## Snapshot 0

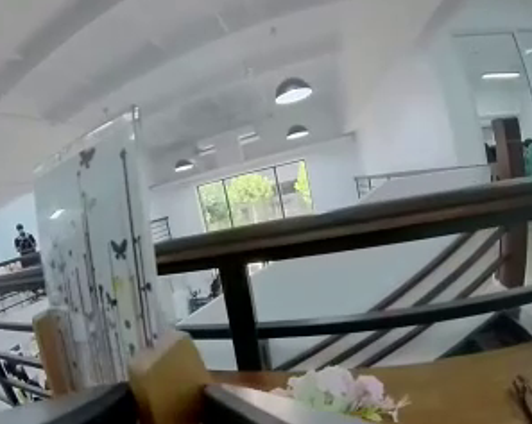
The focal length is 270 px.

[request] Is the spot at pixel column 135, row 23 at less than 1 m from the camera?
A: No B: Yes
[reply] A
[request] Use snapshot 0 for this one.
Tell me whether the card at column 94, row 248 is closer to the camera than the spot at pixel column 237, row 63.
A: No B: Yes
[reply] B
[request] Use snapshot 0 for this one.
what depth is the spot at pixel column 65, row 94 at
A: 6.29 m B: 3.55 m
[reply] B
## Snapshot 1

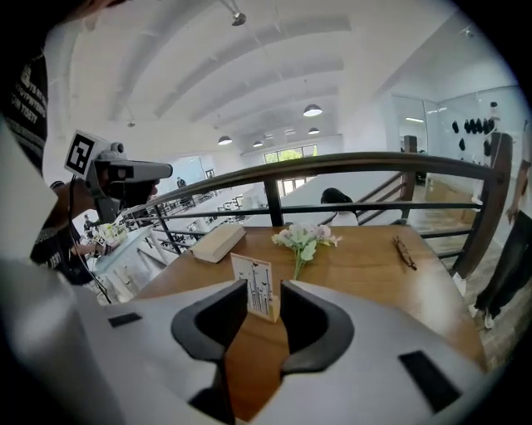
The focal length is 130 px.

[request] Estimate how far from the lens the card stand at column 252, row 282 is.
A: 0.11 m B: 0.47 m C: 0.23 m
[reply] C
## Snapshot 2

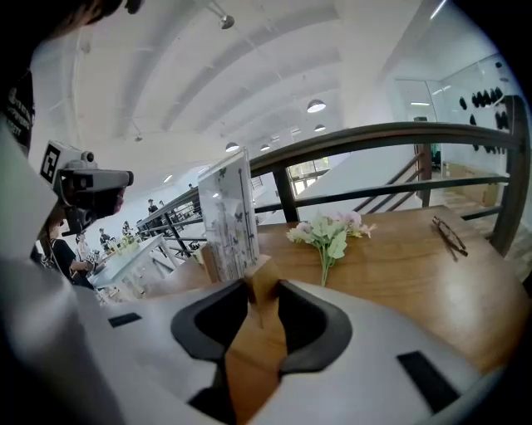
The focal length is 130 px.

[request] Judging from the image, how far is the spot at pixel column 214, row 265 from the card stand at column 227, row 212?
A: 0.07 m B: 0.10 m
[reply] A
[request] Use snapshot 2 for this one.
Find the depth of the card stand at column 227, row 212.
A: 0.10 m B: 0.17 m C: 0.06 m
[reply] A
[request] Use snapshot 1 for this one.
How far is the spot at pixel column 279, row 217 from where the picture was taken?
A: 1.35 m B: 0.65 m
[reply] B
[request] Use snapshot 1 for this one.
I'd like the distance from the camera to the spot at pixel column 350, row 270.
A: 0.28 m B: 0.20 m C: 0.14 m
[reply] A
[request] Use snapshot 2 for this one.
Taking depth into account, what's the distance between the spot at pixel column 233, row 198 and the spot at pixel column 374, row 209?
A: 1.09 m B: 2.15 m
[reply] B
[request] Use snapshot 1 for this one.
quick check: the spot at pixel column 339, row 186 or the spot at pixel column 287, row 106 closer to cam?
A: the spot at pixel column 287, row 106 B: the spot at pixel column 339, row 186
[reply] B
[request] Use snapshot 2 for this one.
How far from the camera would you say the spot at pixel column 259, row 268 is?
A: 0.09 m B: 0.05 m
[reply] A
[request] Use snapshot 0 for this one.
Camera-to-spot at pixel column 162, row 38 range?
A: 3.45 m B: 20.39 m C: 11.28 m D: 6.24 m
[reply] A
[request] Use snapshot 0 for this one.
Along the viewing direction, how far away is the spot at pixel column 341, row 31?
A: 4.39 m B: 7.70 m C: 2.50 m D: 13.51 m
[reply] A
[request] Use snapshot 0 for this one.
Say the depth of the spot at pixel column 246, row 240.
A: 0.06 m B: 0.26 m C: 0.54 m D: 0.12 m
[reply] C
